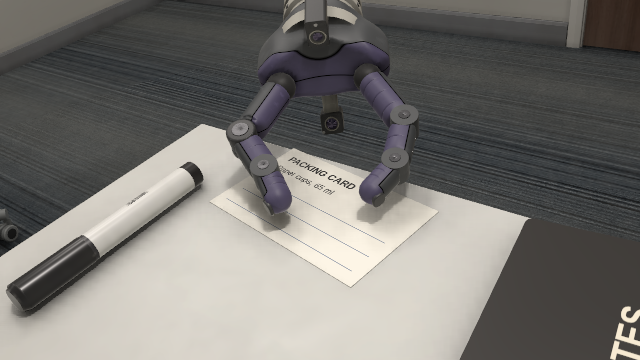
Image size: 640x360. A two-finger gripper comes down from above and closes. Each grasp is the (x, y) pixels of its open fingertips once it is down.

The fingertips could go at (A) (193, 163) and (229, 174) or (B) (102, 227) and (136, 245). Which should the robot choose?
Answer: B

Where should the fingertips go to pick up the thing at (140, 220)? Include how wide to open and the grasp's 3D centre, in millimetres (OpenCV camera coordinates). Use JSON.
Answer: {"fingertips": [[87, 226], [141, 256]], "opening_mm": 57, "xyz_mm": [-126, 37, 357]}

